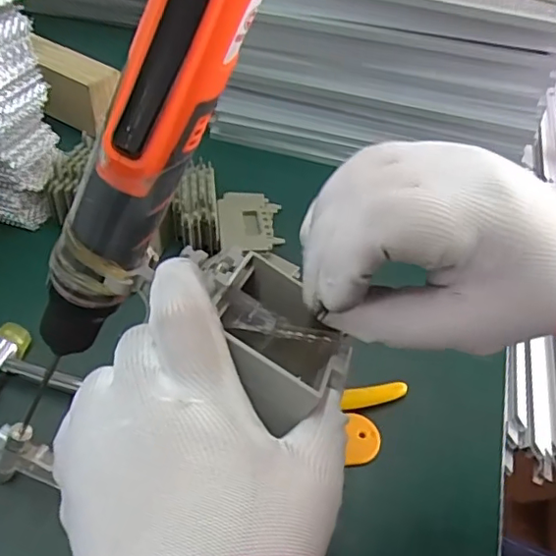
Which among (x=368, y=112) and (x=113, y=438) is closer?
(x=113, y=438)

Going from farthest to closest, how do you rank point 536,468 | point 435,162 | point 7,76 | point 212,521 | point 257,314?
point 536,468
point 7,76
point 257,314
point 435,162
point 212,521

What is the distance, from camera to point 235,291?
9.48 inches

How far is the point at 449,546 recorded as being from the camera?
1.148 ft

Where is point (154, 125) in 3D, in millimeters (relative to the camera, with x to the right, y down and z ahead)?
(-43, -53, 198)

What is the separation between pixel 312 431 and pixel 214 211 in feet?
1.008

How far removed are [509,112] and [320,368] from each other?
43.3 cm

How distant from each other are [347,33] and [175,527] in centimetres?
50.4

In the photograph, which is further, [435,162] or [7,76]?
[7,76]

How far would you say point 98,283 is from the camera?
241mm

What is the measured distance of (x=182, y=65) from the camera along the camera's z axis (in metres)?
0.189

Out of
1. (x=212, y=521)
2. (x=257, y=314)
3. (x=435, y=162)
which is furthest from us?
(x=257, y=314)

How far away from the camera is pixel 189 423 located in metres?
0.186

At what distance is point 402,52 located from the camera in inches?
21.77

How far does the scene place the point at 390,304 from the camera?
218 millimetres

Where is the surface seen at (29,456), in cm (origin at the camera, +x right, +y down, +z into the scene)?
(-14.4, 10.4, 33.3)

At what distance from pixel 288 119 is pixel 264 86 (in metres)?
0.042

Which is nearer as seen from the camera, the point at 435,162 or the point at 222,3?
the point at 222,3

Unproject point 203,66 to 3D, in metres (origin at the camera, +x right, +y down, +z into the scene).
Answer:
(-0.025, -0.071, 0.192)

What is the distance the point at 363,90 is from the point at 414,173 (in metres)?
0.414

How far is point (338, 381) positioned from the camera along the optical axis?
236mm

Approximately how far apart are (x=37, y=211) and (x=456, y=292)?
42.9 centimetres

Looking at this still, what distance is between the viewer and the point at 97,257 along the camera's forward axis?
0.770 feet
